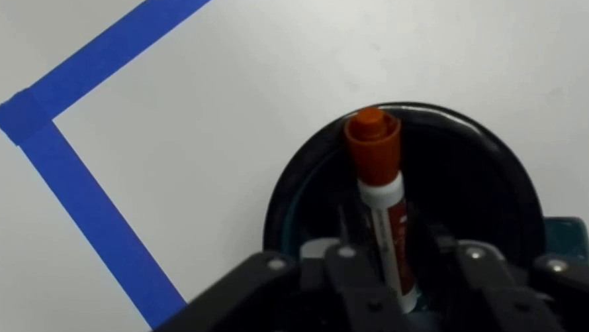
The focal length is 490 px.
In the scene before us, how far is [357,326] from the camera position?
0.090 meters

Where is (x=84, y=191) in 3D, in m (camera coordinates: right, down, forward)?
(-0.118, 0.015, 0.272)

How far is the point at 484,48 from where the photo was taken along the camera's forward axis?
27.4cm

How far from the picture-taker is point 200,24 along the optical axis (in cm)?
28.0

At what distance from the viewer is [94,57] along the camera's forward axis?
280mm

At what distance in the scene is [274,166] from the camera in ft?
0.885

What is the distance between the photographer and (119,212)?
0.888ft

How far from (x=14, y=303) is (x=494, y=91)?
29.2cm

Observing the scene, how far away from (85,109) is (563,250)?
0.249 meters

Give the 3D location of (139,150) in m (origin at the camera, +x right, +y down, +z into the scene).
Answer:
(-0.087, -0.009, 0.273)

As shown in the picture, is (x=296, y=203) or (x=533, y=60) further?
(x=533, y=60)

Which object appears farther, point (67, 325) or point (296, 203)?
point (67, 325)

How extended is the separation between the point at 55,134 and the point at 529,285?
0.254 meters

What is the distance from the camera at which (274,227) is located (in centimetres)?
17.6

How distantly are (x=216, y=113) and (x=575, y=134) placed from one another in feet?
0.652

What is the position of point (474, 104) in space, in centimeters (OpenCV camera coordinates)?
(10.0, -3.4, 27.1)

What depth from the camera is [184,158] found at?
27.2 cm

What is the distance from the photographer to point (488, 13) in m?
0.276

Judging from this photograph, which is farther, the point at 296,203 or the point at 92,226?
the point at 92,226

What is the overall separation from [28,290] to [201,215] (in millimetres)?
106

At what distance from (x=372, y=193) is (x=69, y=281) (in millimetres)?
187
